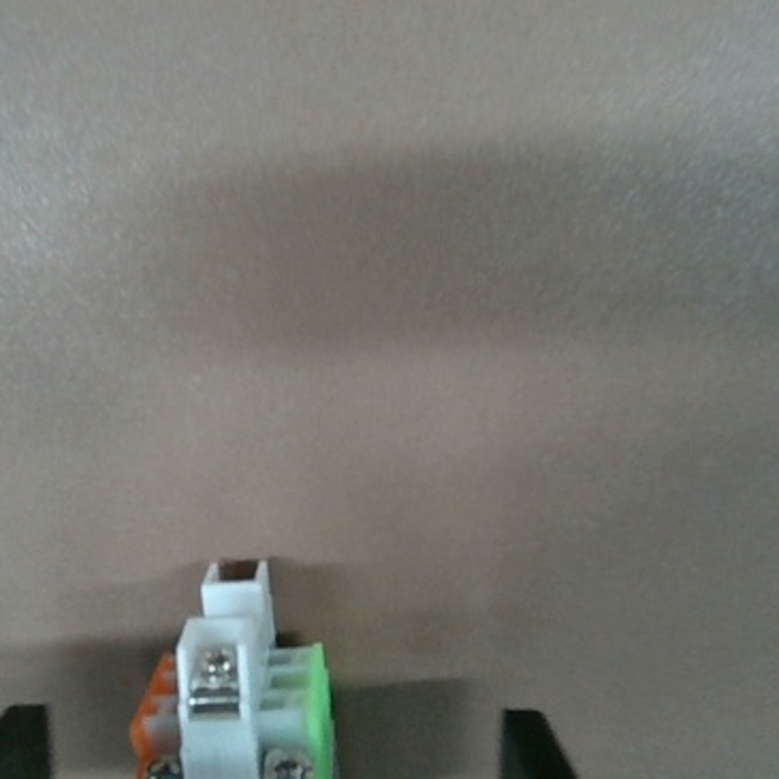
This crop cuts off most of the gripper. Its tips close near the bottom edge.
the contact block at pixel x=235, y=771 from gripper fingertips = 4.3 centimetres
